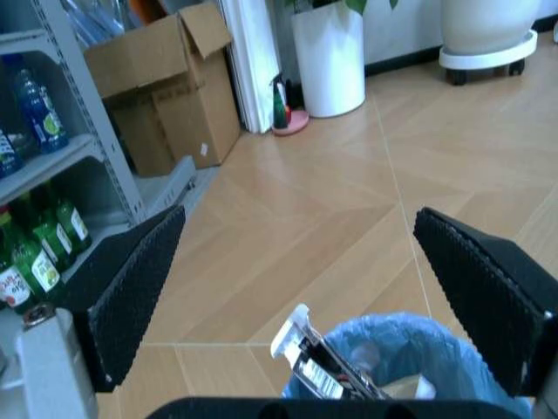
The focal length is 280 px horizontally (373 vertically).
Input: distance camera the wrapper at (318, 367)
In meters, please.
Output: 0.282 meters.
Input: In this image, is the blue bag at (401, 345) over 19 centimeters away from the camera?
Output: Yes.
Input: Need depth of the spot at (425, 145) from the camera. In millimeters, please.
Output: 1078 millimeters.
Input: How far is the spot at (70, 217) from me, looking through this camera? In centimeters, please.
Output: 85.7 centimeters.
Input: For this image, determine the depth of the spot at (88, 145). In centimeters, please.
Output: 82.7 centimeters.
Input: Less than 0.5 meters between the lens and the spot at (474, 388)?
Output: Yes.
